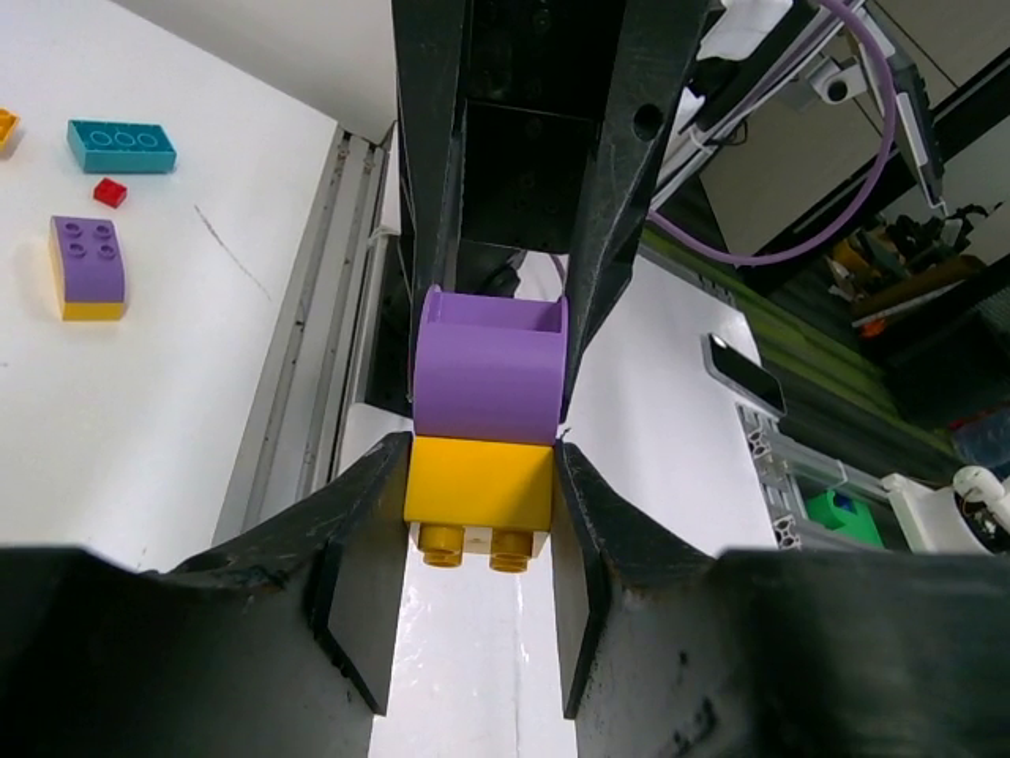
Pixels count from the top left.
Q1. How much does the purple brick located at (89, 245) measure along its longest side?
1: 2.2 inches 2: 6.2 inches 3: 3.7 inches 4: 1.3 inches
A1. 1

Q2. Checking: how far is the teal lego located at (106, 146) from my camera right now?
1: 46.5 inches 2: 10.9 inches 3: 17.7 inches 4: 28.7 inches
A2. 3

